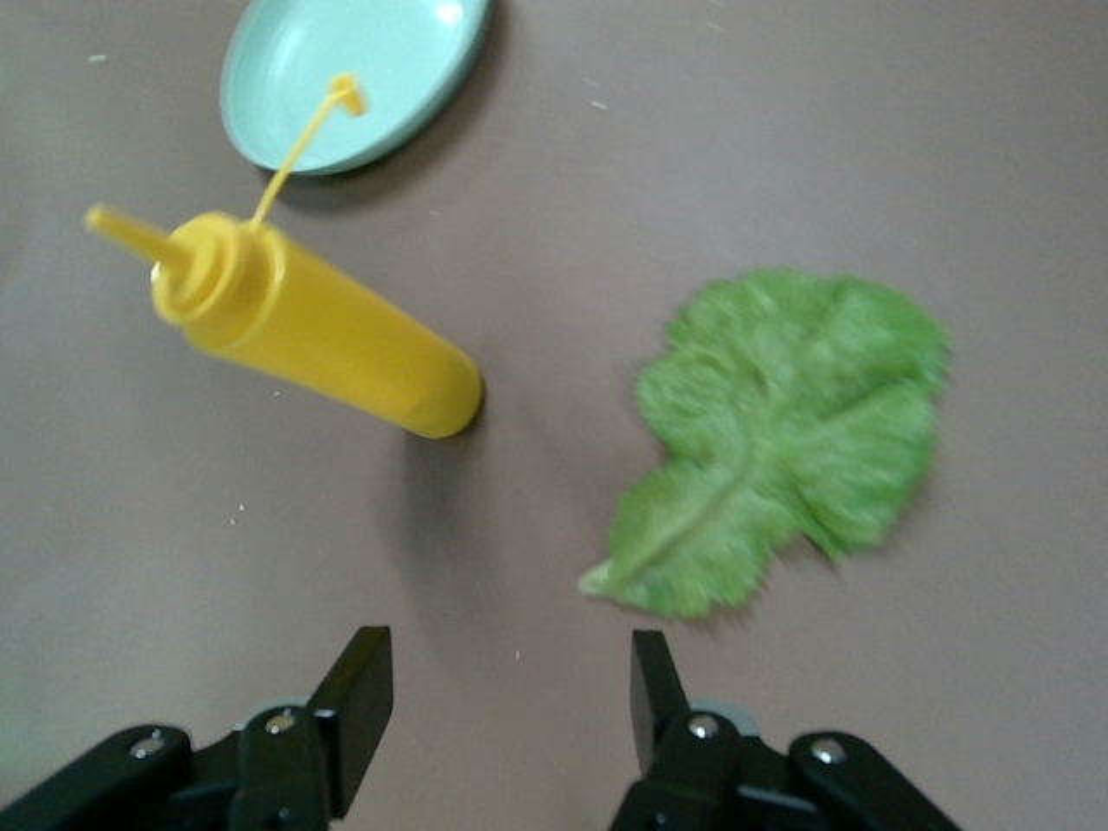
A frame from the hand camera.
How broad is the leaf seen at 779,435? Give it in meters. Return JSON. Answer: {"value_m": 0.101}
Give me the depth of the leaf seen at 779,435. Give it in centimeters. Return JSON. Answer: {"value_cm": 26.6}
